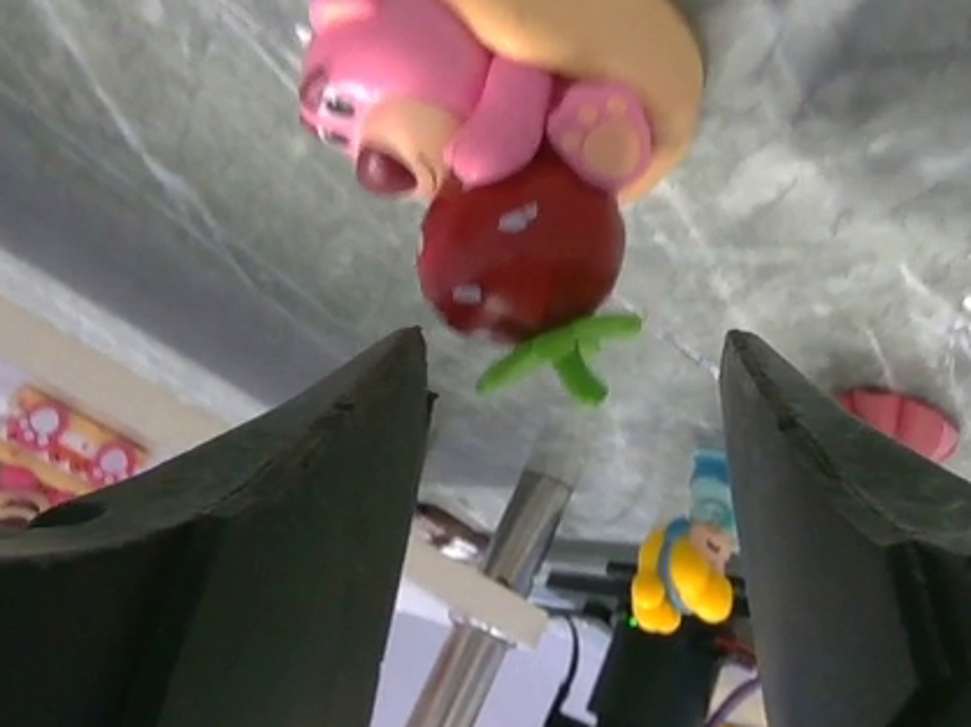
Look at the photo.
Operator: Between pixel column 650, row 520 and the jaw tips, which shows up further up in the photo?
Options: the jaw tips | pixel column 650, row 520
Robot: the jaw tips
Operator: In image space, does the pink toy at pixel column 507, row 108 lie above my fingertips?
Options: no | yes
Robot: yes
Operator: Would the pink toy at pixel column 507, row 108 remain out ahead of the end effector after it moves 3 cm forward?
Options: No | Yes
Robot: No
